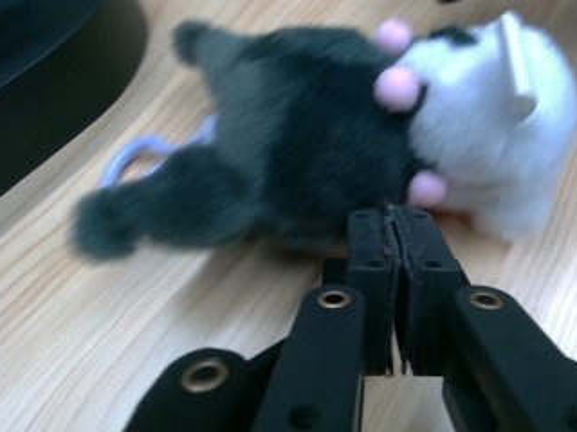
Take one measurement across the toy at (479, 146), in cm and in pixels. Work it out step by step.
Real size ≈ 5.9 cm
Endpoints: (472, 28), (485, 232)
Size in the image = √((485 − 472)² + (232 − 28)²) = 204 px
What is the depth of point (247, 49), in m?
0.096
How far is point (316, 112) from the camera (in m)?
0.095
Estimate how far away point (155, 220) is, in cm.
9.3
